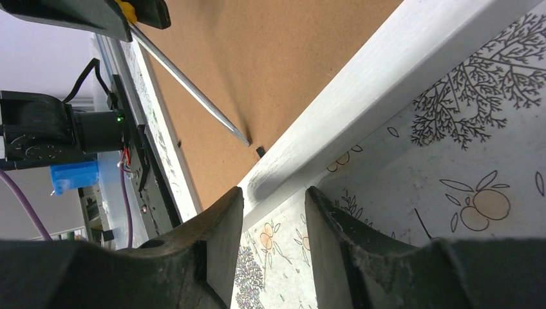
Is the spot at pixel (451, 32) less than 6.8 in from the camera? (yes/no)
Yes.
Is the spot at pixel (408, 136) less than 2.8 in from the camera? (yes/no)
No.
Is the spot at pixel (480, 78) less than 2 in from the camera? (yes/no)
No.
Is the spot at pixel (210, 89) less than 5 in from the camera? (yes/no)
No.
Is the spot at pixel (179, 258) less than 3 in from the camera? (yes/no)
Yes.
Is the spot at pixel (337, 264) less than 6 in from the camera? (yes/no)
Yes.
